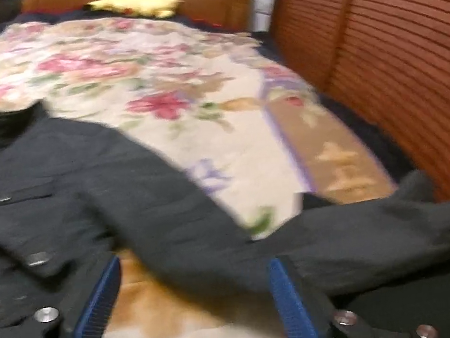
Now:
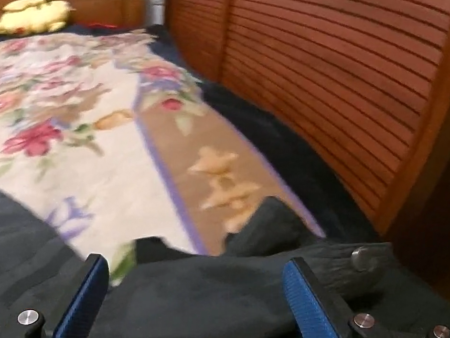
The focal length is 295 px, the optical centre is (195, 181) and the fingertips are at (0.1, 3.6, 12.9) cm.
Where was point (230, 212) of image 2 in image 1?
[352, 196]
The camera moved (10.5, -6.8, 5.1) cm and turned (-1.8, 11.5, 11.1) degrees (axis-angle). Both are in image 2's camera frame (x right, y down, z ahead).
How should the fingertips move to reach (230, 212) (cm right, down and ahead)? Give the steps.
In image 1: (352, 196)
Lens distortion: too large to triangulate
Estimated depth ≈ 38.2 cm
Right of the camera = (x - centre x) · depth / focal length = (230 - 195) · 38.2 / 295 = 4.5 cm
Down from the camera = (y - centre y) · depth / focal length = (212 - 181) · 38.2 / 295 = 4.0 cm
Offset = (right, down, depth) - fingertips = (4.5, 4.0, 38.2) - (0.1, 3.6, 12.9) = (4.4, 0.4, 25.3) cm
Between the fingers? no
